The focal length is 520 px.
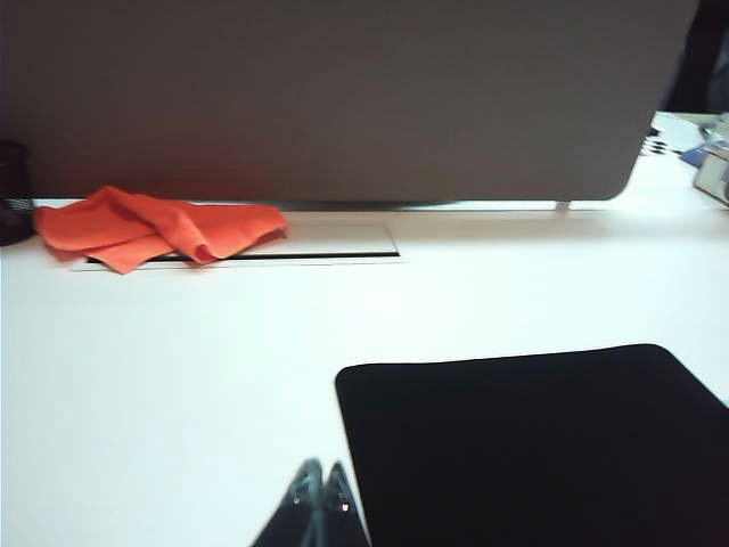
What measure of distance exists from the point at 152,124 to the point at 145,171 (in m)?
0.065

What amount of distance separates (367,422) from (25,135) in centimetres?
54.3

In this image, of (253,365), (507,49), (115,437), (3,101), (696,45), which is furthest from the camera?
(696,45)

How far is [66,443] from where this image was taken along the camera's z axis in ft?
1.270

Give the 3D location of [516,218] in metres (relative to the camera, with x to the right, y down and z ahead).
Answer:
(0.227, -0.090, 0.825)

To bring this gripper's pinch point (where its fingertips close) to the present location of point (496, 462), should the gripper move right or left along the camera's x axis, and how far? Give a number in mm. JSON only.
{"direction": "right", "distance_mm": 106}

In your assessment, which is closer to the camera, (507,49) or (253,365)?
(253,365)

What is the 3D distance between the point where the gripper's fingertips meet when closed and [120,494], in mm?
331

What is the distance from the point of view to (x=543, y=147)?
77.9 cm

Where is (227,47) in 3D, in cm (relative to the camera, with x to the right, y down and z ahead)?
(-17.4, -26.9, 61.3)

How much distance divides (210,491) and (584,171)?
710 millimetres

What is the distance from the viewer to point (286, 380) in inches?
18.34

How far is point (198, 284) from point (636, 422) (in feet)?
1.511

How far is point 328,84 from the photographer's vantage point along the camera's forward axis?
0.661 m

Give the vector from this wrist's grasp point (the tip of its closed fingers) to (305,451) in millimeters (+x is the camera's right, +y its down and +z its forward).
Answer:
(-44, 100, 309)

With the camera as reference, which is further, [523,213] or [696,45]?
[696,45]

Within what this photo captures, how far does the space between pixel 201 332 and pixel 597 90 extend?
2.064 feet

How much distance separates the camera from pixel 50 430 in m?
0.395

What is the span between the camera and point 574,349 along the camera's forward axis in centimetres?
55.0

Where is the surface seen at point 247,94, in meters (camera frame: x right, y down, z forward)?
(-0.158, -0.226, 0.648)

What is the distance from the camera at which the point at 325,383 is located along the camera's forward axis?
1.536 feet

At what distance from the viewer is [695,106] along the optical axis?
6.723ft

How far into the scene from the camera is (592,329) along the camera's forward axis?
1.911ft

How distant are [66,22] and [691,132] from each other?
1514 millimetres

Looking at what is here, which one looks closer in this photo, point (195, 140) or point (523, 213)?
point (195, 140)

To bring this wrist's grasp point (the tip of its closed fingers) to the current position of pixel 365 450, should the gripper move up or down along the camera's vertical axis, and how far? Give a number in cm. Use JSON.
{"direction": "down", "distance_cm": 10.0}

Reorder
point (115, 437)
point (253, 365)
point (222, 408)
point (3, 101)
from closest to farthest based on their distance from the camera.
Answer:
point (115, 437) → point (222, 408) → point (253, 365) → point (3, 101)
